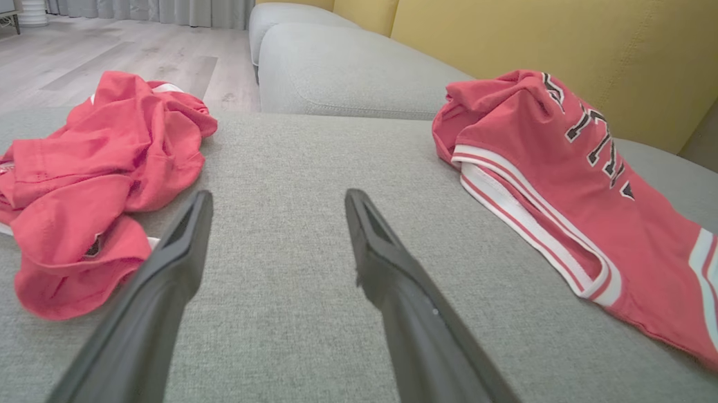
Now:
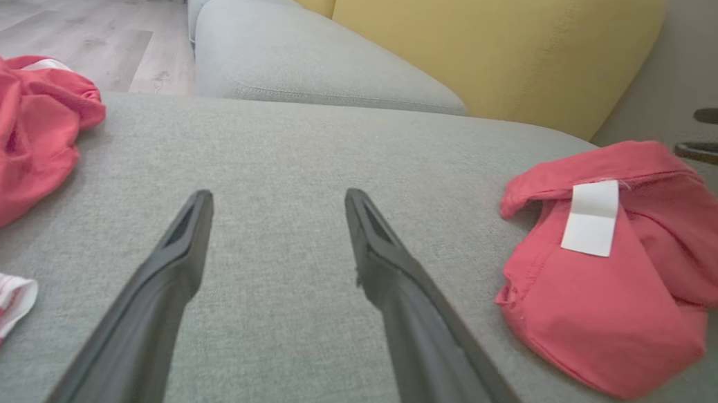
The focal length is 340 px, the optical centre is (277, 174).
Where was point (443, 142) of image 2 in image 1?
hidden
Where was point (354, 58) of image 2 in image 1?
[417, 75]
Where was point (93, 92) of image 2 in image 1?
[204, 109]
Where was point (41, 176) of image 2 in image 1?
[182, 172]
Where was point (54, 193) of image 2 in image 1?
[188, 187]
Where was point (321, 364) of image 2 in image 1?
hidden
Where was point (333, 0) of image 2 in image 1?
[391, 20]
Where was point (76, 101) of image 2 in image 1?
[197, 116]
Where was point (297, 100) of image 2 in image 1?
[363, 116]
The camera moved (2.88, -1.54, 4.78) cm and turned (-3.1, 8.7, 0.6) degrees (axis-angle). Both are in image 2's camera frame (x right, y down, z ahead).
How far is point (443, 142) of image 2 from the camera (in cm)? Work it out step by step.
Match in image 1: hidden, so can't triangulate
Estimated depth ≈ 38.4 cm
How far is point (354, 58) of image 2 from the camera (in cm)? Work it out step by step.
Match in image 1: (417, 75)
Lens distortion: small
With the camera's turn undone = (417, 75) rotated by (3.1, -8.7, -0.6) degrees = (360, 59)
Shift in x = 360 - 354 = 6 px, too small to triangulate
Estimated depth ≈ 77.2 cm
